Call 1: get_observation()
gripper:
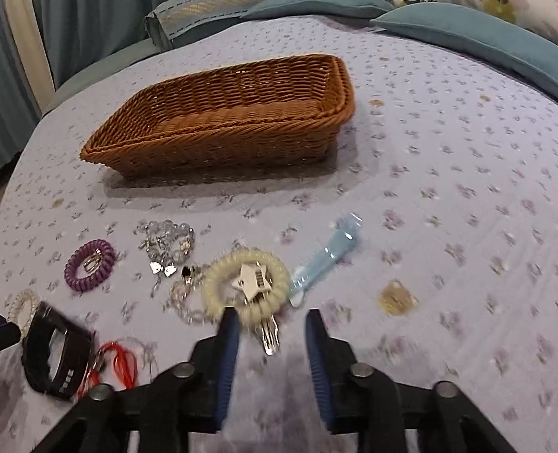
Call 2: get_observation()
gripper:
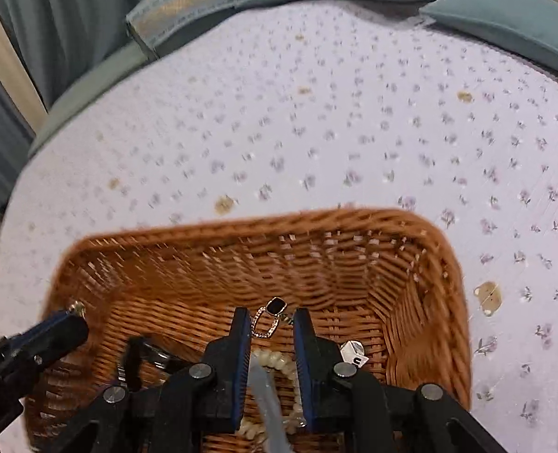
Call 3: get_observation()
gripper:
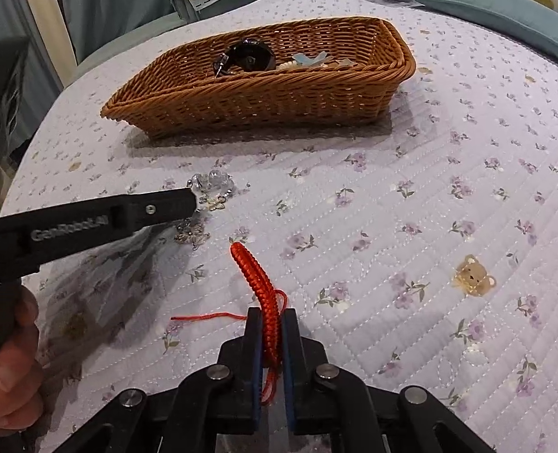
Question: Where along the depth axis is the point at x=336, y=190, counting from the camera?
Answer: Maybe 6.9 inches.

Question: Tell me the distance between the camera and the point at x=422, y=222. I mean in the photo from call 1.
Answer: Maybe 7.5 inches.

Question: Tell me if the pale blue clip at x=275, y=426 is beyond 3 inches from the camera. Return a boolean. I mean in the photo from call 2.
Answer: True

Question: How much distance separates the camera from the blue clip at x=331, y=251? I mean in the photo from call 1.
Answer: 7.3 inches, roughly.

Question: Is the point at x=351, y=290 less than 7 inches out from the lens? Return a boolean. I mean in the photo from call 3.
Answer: True

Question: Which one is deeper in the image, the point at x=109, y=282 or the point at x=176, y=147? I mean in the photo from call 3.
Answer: The point at x=176, y=147 is further.

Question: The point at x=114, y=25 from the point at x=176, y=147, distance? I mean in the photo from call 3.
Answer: Looks like 89.9 inches.

